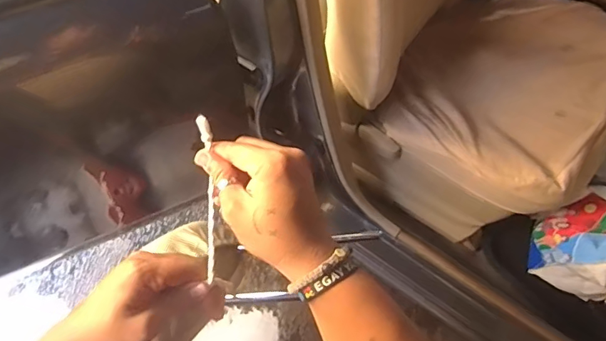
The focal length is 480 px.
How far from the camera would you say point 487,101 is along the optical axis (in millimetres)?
1020

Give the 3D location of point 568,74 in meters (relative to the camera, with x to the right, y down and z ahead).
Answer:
(0.557, -0.201, 1.000)

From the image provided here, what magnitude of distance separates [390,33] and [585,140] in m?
0.44

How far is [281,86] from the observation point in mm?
828

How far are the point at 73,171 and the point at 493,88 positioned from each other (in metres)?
1.00

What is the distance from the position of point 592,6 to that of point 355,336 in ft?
3.35

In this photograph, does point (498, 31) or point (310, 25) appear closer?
point (310, 25)

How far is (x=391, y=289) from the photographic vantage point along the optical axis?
133.5cm

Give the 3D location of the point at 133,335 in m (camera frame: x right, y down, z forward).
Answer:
(-0.135, 0.132, 0.381)

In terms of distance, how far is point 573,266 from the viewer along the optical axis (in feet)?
3.36

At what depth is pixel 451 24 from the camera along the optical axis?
1124 millimetres

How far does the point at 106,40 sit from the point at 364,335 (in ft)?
1.79

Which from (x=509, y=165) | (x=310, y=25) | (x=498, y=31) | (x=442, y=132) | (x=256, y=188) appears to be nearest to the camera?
(x=256, y=188)

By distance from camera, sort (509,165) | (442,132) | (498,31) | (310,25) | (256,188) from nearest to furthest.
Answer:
(256,188) < (310,25) < (509,165) < (442,132) < (498,31)

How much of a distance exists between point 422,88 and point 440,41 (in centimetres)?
15.1

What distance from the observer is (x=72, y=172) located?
1166mm

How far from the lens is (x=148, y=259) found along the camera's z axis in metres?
0.40

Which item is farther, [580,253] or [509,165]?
[580,253]

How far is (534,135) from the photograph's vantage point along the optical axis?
0.95m

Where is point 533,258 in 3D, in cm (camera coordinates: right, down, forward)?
(54.0, 20.6, 111.7)

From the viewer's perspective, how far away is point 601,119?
94.1 centimetres

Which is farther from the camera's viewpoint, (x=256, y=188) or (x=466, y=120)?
(x=466, y=120)

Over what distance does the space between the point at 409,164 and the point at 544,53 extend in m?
0.38
